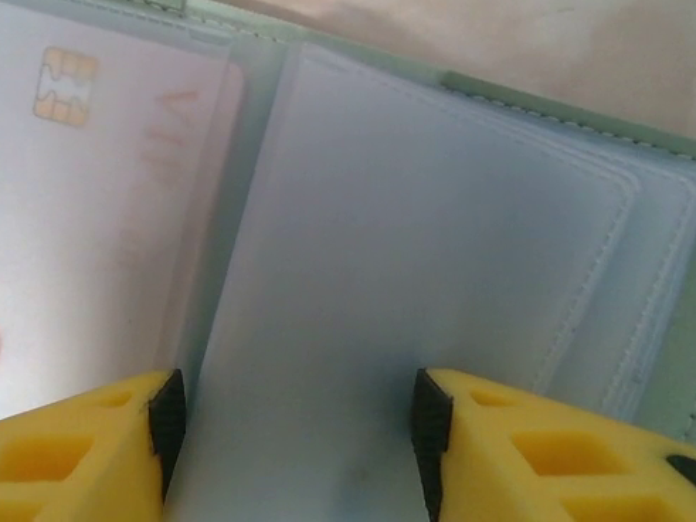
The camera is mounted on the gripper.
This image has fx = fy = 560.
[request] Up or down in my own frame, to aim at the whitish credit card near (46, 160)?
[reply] Up.
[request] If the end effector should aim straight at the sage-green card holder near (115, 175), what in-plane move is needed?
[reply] 3.0 centimeters left, then 3.5 centimeters up.
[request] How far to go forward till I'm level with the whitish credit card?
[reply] 1.4 centimeters.
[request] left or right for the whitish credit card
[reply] Left.
